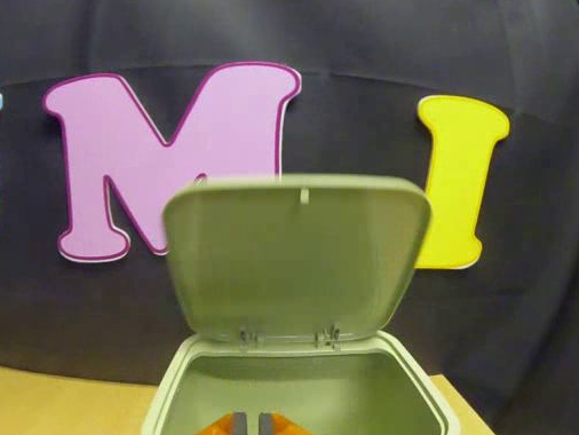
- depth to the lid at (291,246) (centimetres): 24.1
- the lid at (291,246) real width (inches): 6.9
